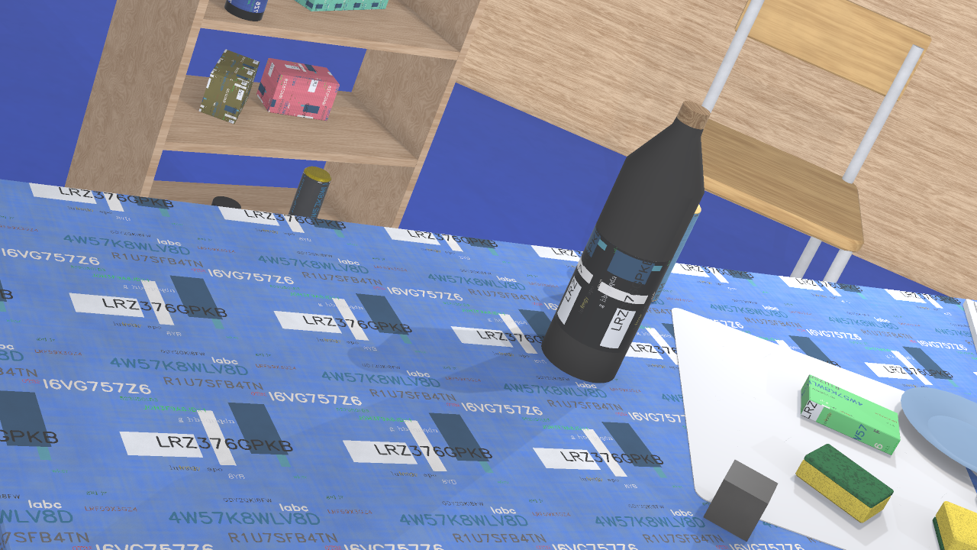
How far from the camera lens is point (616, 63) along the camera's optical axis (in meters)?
4.56

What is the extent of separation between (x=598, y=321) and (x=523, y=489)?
25.7 cm

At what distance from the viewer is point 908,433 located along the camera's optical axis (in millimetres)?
1819

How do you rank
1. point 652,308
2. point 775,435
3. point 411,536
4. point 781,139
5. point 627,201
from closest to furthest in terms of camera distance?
point 411,536, point 627,201, point 775,435, point 652,308, point 781,139

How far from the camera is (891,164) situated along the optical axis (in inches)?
178.38

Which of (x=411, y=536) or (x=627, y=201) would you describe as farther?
(x=627, y=201)

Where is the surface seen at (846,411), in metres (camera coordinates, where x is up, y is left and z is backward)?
(-0.156, -0.409, -1.753)

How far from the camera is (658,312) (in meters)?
1.85

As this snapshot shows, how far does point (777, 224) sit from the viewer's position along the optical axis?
4.64 meters

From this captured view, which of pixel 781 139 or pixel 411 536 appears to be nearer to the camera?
pixel 411 536

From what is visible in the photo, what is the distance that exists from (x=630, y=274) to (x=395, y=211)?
1.34 meters

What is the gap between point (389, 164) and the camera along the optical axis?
279.5 cm

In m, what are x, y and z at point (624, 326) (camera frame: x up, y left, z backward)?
(-0.054, -0.143, -1.611)

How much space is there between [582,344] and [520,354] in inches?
2.70

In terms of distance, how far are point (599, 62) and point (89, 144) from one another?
2.18 m

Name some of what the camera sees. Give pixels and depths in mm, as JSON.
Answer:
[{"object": "bottle", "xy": [629, 250], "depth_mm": 1568}, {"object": "box", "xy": [849, 415], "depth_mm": 1748}]

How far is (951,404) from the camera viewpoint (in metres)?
1.91

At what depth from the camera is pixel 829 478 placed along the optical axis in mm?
1602
